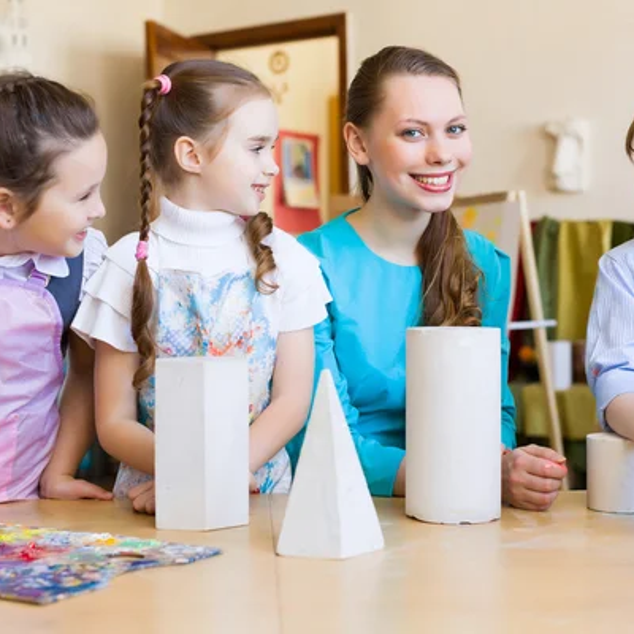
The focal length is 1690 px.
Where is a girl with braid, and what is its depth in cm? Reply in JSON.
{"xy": [205, 276], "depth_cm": 222.6}
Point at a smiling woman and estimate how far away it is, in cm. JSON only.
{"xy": [409, 267], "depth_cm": 255.0}
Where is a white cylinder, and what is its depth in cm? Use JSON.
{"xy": [454, 425], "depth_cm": 188.1}
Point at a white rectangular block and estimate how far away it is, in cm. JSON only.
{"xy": [202, 443], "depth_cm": 184.4}
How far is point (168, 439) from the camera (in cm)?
185.7
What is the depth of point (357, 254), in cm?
254.8
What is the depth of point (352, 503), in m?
1.737
